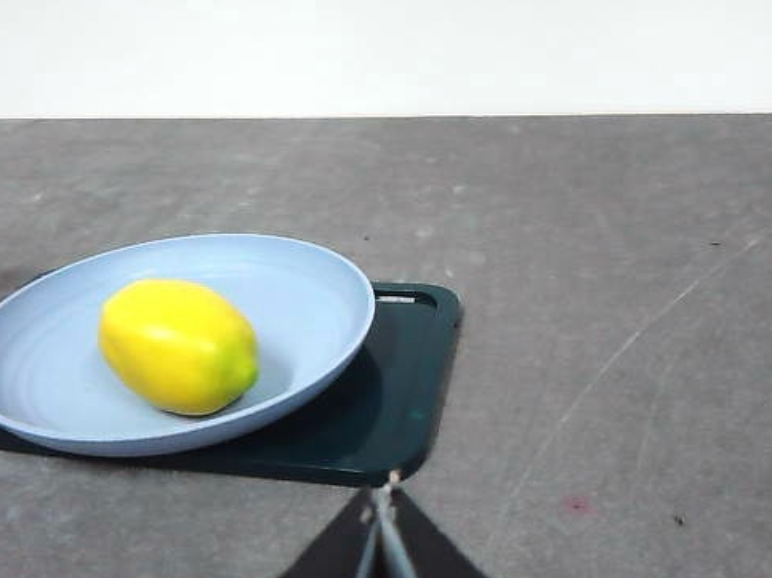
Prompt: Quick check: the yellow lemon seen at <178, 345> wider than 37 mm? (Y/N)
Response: Y

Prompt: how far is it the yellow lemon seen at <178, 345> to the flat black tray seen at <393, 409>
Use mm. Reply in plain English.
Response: About 100 mm, straight-line.

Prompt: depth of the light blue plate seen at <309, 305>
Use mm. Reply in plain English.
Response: Estimated at 397 mm.

